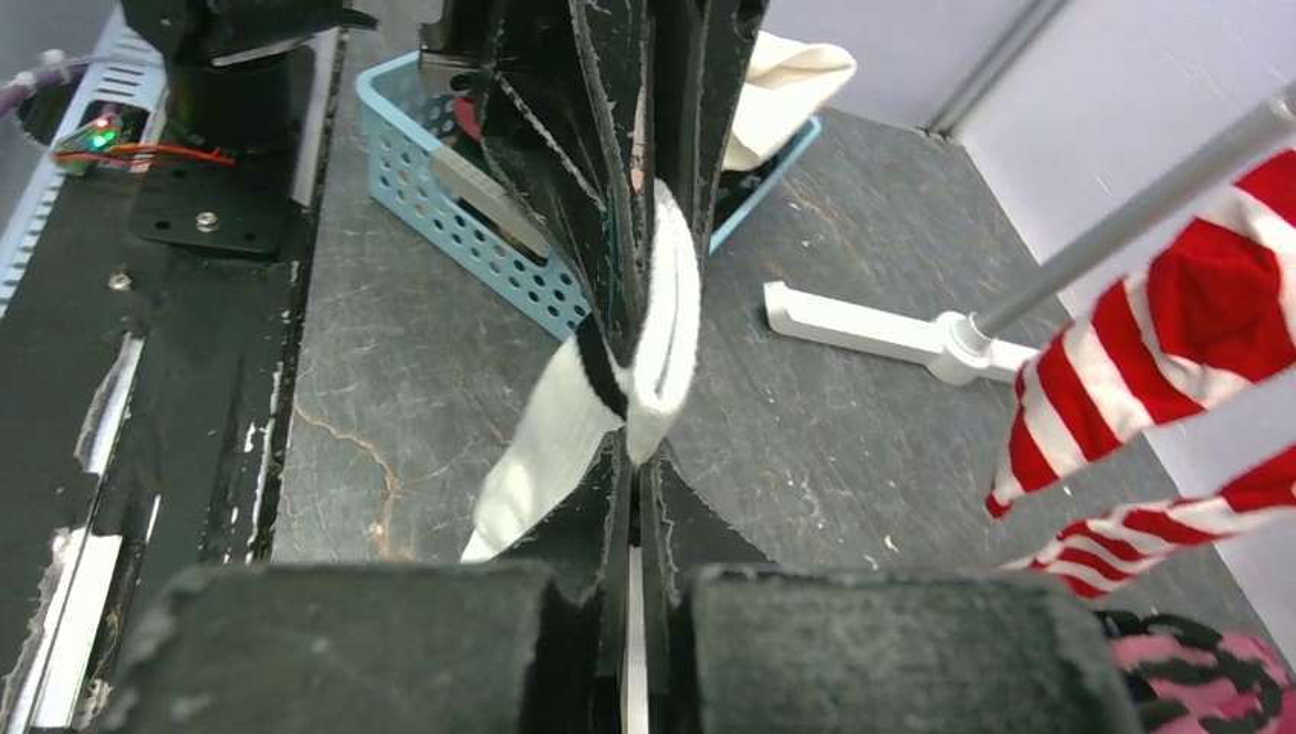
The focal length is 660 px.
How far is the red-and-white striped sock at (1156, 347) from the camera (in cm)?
26.8
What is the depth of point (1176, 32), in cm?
64.1
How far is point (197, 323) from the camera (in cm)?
33.0
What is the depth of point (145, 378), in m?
0.306
